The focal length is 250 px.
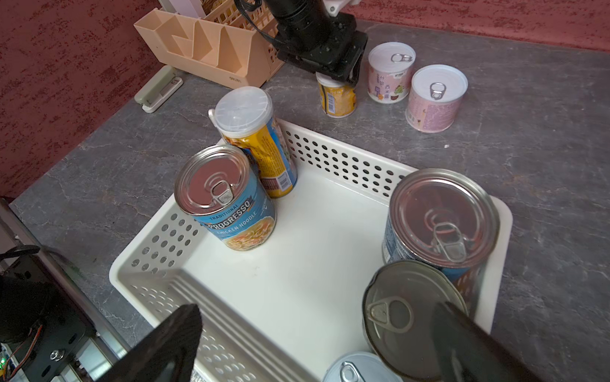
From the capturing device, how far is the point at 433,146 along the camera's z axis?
0.38m

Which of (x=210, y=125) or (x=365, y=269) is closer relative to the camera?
(x=365, y=269)

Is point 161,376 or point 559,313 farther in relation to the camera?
point 559,313

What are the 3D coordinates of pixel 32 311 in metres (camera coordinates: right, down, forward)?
(-0.338, 0.138, 0.326)

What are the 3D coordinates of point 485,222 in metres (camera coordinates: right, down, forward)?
(0.149, 0.024, 0.203)

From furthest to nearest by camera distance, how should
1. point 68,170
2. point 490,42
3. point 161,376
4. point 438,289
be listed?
1. point 68,170
2. point 490,42
3. point 438,289
4. point 161,376

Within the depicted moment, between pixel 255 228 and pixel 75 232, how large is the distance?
0.33 meters

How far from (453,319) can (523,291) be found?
273mm

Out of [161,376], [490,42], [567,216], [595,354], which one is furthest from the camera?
[490,42]

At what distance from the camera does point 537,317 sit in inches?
10.12

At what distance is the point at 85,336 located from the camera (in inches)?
12.94

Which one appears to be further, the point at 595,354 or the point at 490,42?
the point at 490,42

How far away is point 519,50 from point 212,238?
612mm

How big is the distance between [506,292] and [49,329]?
0.55 m

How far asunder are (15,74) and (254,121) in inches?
21.48

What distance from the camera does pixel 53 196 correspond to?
1.544 ft

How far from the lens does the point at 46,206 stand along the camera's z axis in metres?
0.46

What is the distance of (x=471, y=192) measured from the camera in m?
0.21

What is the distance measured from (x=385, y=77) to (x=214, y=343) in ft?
1.35

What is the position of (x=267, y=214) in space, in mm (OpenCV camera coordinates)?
(-48, 27, 326)

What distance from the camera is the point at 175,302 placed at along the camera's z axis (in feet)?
1.05

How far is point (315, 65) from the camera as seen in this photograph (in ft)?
1.05

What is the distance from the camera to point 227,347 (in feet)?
0.95
